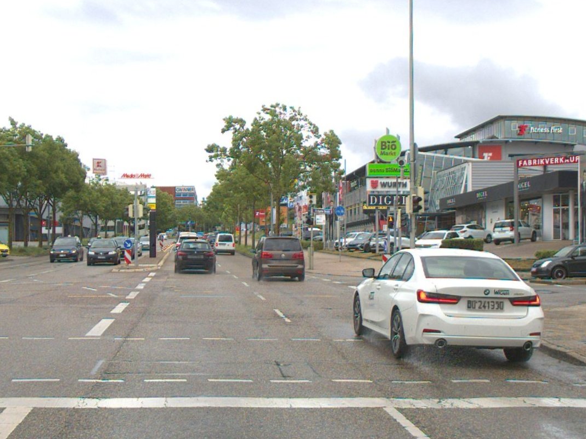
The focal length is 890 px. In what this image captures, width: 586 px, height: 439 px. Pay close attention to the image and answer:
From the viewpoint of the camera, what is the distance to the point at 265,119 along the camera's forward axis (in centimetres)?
5762

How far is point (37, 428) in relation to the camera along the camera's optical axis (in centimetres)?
677

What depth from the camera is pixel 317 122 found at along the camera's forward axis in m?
60.4

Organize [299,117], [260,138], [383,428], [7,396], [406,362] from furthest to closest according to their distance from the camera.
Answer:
1. [299,117]
2. [260,138]
3. [406,362]
4. [7,396]
5. [383,428]

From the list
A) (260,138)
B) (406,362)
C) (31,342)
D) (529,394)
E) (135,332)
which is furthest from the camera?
(260,138)

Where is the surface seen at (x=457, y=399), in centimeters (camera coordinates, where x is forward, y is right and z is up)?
(884, 161, -169)

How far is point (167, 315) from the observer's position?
17281mm

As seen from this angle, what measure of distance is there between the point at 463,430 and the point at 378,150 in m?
55.6

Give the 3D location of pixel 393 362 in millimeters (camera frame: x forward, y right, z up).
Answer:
(11301, 1263, -1720)

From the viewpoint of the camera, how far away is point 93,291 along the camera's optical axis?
23781 mm

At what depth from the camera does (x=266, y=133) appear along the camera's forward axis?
5798cm

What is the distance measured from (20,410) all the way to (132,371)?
2.51m

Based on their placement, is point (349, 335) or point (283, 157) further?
point (283, 157)

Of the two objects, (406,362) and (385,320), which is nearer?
(406,362)

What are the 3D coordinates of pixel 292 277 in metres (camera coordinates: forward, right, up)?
(31.99, -0.04, -2.01)

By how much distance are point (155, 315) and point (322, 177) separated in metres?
44.3

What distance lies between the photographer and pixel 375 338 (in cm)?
1355

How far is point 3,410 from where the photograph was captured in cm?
747

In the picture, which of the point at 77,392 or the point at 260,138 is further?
the point at 260,138

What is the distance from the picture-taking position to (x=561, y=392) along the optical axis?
9.35 m

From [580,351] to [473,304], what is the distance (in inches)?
100

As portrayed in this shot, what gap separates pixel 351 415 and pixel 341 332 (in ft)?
22.9

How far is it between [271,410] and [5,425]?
7.61ft
